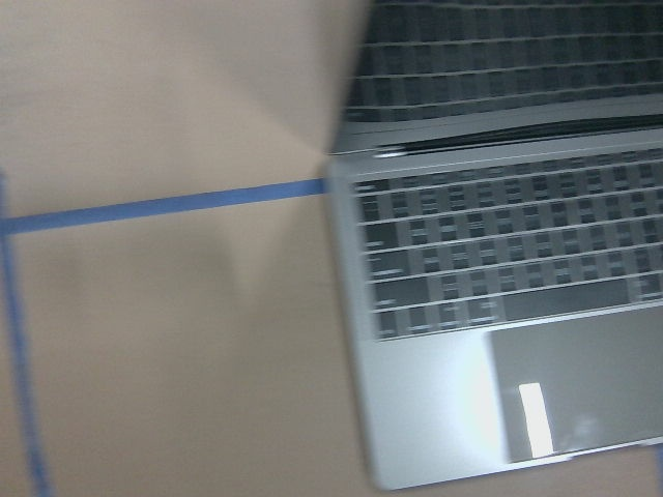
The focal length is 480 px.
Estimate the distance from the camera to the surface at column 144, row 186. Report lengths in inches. 12.4 in.
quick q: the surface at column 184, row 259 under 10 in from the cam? No.
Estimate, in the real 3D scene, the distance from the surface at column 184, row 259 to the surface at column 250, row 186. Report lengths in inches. 2.5 in.
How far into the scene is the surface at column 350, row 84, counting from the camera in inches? 12.7 in.
